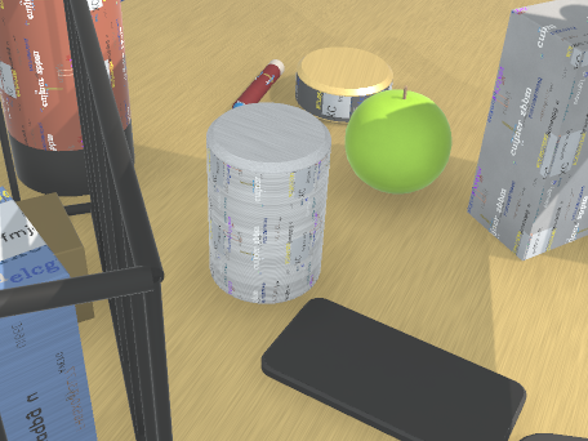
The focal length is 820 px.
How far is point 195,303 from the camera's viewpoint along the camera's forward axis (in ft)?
1.721

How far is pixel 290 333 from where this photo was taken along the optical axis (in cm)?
49.6

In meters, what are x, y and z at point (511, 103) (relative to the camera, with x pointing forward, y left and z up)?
(0.534, -0.144, 0.077)

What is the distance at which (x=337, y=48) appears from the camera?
73.7 centimetres

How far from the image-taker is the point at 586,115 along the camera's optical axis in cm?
50.6

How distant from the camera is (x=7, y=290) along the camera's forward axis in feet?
0.735

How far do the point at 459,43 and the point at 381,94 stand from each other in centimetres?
27.5

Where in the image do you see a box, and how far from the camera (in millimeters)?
[568,117], 498 millimeters

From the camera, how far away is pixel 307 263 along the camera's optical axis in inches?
20.26

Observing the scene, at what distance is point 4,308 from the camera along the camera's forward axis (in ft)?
0.729

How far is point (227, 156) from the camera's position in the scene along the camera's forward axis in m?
0.464

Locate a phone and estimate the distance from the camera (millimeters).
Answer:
[397,384], 467 millimeters

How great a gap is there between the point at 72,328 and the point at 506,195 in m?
0.342

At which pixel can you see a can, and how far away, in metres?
[339,81], 0.689 metres

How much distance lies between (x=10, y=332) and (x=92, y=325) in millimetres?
203

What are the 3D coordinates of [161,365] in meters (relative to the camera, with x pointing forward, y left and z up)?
(0.256, 0.041, -0.045)
